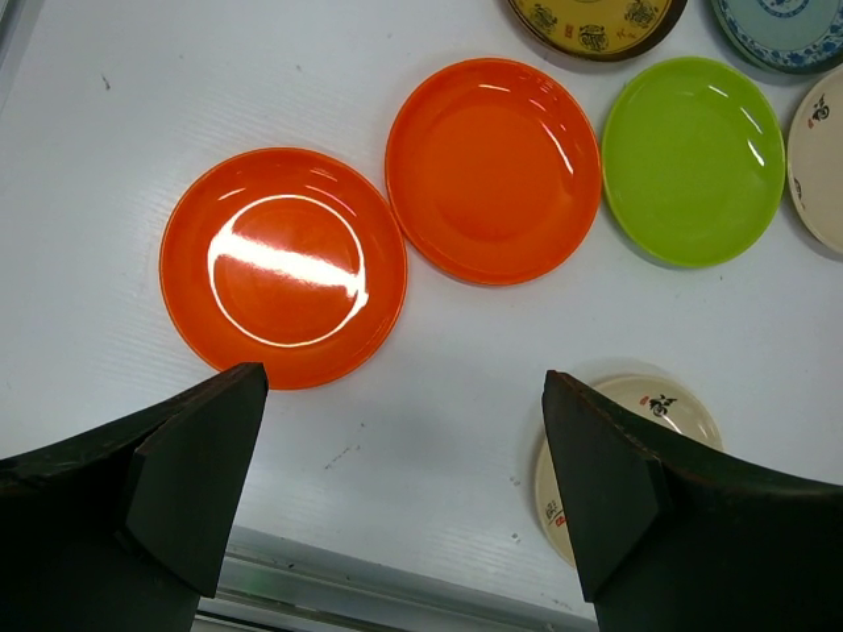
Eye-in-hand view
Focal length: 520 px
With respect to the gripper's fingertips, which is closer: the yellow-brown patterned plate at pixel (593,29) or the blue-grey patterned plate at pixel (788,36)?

The yellow-brown patterned plate

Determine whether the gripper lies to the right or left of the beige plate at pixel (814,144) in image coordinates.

Left

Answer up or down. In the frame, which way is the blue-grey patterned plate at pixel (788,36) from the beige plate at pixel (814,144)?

Up

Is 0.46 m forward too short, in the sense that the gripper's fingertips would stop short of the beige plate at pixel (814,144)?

No

